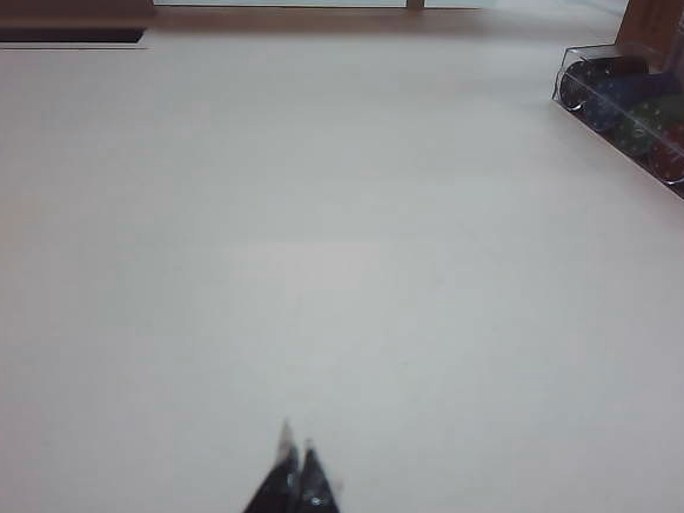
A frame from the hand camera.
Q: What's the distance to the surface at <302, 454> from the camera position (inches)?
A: 9 inches
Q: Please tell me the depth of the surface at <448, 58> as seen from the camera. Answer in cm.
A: 56 centimeters
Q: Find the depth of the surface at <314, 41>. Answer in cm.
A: 59 centimeters
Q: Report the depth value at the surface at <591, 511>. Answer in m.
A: 0.20 meters
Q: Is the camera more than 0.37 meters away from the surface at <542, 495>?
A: No
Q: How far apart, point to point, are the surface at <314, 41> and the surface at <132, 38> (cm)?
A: 20 centimeters
